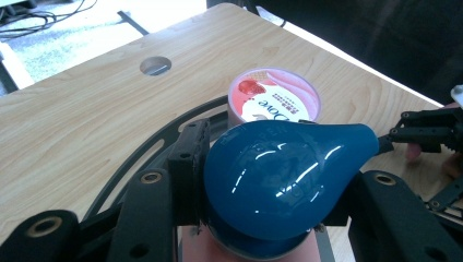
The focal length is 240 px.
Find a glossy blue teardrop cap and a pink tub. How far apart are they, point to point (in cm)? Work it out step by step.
Glossy blue teardrop cap: pixel (283, 180), depth ≈ 7.1 cm
Pink tub: pixel (273, 98), depth ≈ 24.2 cm
Offset in the image plane ≈ 5.5 cm
Depth offset = 24.2 - 7.1 = 17.1 cm
Distance = √(offset in the image plane² + depth offset²) = √(5.5² + 17.1²) = 18.0 cm
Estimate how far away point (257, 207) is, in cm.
6.9
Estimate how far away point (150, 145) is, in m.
0.248
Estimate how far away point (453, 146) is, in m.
0.230
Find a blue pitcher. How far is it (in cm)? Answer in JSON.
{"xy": [257, 251], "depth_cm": 7.8}
